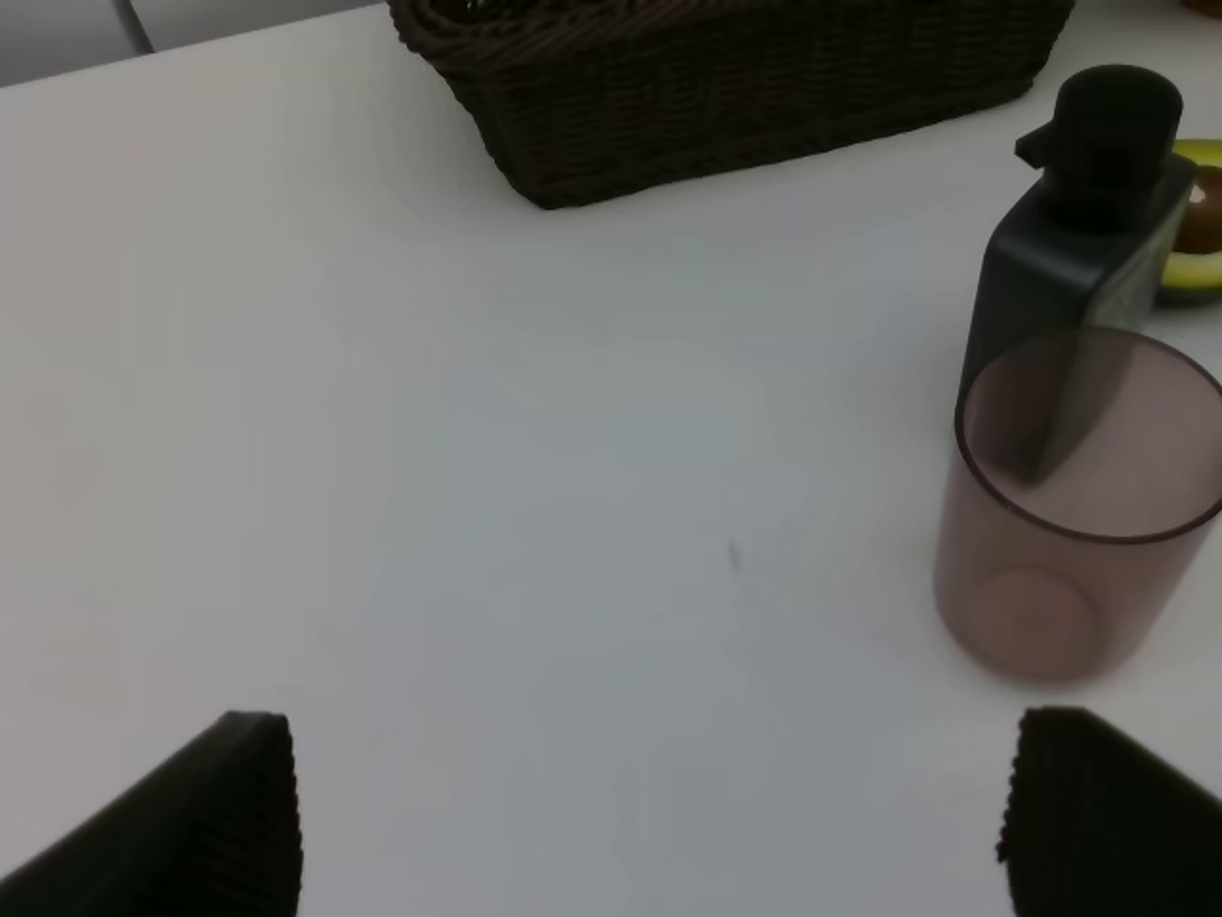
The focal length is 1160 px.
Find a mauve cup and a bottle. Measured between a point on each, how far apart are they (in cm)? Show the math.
Mauve cup: at (1083, 488), depth ≈ 36.3 cm
Bottle: at (1075, 258), depth ≈ 33.9 cm
Offset in the image plane ≈ 6.8 cm
Depth offset = 36.3 − 33.9 = 2.4 cm
Total distance = √(offset in the image plane² + depth offset²) = √(6.8² + 2.4²) = 7.2 cm
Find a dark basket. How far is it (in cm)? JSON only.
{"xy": [600, 100], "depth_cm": 46.3}
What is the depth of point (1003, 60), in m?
0.50
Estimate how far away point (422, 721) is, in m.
0.37
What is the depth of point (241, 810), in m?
0.10
